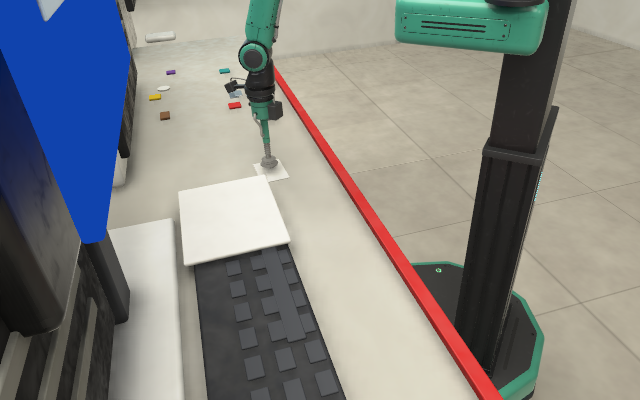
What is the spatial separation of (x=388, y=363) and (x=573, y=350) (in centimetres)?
122.1

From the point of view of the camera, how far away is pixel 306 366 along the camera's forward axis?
0.669 metres

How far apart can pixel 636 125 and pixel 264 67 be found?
2.894 m

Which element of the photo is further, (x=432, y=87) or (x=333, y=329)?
(x=432, y=87)

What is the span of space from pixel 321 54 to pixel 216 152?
3.464 meters

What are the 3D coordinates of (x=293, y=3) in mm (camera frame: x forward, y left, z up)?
(4186, 236, 1748)

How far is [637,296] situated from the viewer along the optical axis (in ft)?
5.890

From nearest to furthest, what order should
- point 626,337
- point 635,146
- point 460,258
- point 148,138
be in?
point 148,138 < point 626,337 < point 460,258 < point 635,146

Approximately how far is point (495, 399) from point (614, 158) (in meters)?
2.529

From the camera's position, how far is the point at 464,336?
123.1 centimetres

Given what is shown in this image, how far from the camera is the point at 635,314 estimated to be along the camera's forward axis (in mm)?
1724

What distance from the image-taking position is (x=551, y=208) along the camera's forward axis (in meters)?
2.286

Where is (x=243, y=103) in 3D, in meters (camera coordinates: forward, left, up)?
(1.548, 0.252, 0.317)

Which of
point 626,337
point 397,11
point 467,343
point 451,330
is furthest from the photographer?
point 626,337

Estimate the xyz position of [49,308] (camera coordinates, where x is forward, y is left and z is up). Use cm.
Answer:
(38.8, 22.3, -9.0)

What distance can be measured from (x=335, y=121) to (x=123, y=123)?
7.147 feet

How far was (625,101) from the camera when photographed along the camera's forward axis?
328.4cm

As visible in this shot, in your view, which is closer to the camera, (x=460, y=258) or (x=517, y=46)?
(x=517, y=46)

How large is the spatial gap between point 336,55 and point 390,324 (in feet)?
13.129

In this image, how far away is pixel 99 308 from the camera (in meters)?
0.645

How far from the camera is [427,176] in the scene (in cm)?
257.9

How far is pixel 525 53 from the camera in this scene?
74.9 centimetres

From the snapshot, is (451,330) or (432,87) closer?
(451,330)
